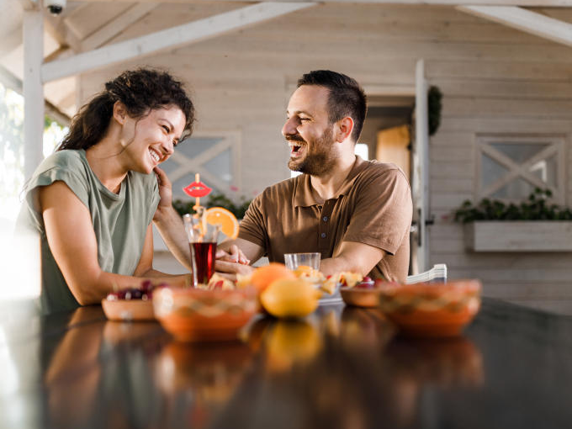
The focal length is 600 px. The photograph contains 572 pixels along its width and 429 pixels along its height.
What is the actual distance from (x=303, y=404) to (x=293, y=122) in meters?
1.89

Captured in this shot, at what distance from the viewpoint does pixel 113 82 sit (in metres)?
1.92

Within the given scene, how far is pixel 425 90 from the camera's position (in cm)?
495

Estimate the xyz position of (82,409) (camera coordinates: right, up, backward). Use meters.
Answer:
(-0.14, -0.14, -0.42)

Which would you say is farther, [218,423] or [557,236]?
[557,236]

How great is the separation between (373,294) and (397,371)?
0.63 metres

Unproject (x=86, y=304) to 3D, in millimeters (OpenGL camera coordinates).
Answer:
(-497, -225, -1479)

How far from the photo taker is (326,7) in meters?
5.57

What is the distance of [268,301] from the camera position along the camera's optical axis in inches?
37.9

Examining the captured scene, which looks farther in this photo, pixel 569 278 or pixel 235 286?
pixel 569 278

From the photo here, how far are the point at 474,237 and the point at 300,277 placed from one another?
439 cm

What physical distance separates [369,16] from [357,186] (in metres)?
3.96

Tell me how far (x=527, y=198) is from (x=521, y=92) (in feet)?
3.28

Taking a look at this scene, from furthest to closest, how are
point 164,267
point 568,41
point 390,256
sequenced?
point 164,267 → point 568,41 → point 390,256

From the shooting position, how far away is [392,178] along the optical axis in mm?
2002

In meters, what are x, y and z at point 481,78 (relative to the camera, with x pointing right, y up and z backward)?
(1.84, 1.27, -5.63)

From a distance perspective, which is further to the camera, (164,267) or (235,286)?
(164,267)

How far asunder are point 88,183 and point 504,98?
4818 mm

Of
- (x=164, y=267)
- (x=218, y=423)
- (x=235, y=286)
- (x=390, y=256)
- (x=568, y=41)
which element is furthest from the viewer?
(x=164, y=267)

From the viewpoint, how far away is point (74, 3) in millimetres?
4725

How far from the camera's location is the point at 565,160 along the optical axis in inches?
220

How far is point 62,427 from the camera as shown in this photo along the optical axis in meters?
0.38

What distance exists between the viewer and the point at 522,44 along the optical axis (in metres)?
5.68
